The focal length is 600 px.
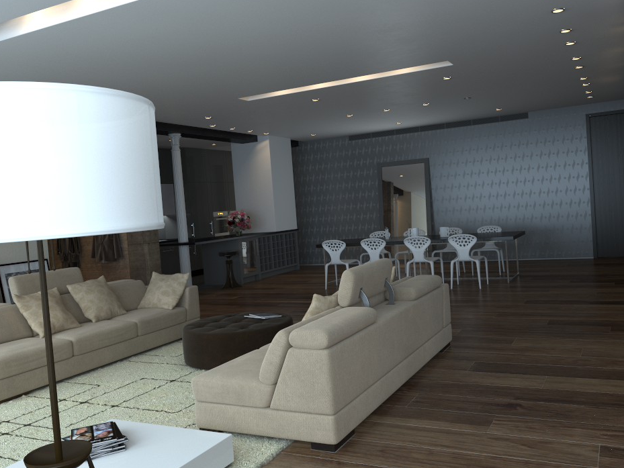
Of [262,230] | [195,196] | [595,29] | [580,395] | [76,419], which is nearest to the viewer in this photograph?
[580,395]

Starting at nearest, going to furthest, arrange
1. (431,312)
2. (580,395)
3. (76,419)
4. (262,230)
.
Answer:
(580,395)
(76,419)
(431,312)
(262,230)

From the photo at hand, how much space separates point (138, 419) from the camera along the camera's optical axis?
4156 mm

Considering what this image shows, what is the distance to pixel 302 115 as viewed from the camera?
10.4 meters

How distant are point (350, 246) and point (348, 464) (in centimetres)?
727

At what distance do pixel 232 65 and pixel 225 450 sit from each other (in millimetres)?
4456

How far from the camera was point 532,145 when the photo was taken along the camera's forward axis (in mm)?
11925

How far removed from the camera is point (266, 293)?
10155mm

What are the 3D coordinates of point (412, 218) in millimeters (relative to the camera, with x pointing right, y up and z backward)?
(2222, 341, -13081)

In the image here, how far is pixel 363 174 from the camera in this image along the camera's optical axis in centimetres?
1370

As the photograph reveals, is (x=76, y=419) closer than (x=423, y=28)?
Yes

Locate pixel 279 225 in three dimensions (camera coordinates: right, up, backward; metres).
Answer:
(-0.70, 0.18, -12.93)

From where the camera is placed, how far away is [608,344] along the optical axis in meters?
5.17

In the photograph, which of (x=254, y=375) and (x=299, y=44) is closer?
(x=254, y=375)

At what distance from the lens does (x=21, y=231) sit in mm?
1394

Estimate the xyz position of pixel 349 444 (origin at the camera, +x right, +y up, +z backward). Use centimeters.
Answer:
(22, -122, -346)

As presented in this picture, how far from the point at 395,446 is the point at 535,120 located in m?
10.0

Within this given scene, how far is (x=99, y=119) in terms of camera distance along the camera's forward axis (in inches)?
58.8

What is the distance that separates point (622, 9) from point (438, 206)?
25.2ft

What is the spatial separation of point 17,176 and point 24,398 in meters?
4.13

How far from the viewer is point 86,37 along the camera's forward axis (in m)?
5.18

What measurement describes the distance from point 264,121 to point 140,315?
211 inches

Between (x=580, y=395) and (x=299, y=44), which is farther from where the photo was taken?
(x=299, y=44)
